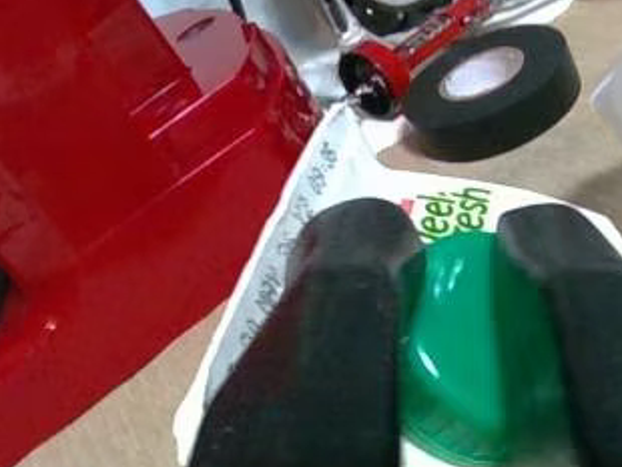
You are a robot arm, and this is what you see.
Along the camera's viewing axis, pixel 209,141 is 12.1 inches out.
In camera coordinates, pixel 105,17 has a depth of 12.1 inches.
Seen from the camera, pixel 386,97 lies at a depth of 14.2 inches.
